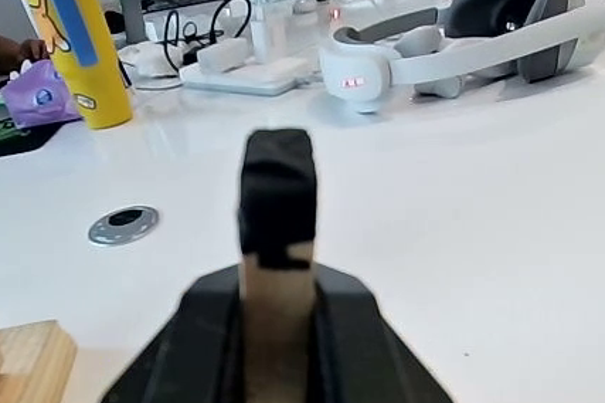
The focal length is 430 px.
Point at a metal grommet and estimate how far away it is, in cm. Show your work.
Location: (126, 224)
Edges: (88, 236), (157, 216)
Span in the image = √((157 − 88)² + (236 − 216)²) = 72 px
Actual span ≈ 5.5 cm
Distance from the camera = focal length × actual span ÷ span in the image = 430 × 5.5 ÷ 72 = 32.8 cm
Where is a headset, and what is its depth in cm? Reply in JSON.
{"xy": [561, 37], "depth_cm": 40.7}
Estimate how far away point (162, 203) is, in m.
0.368
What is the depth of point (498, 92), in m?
0.442
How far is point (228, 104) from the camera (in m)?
0.592
